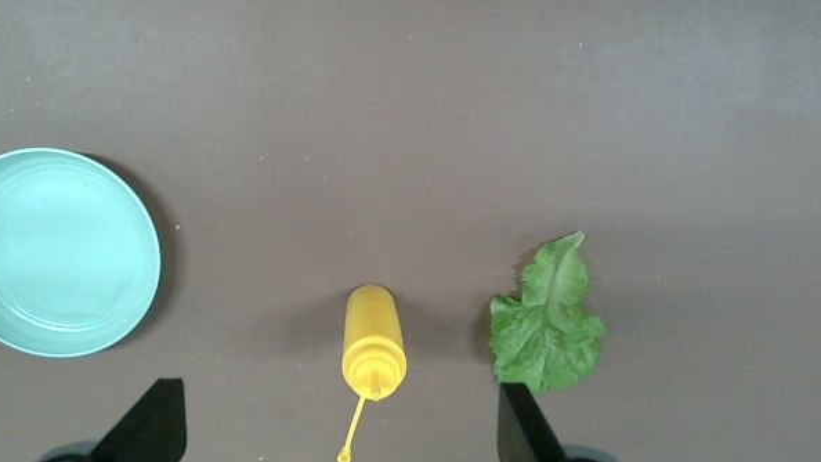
[request] From the leaf, is the gripper toward the left or right edge of the image?
[reply] Left.
[request] Taking the yellow squeeze bottle as reference, does the leaf lie to the right or left of it in the picture?
[reply] Right.
[request] Moving 30 centimeters along the pointing direction, do the gripper's fingertips overshoot the leaf?
[reply] No.
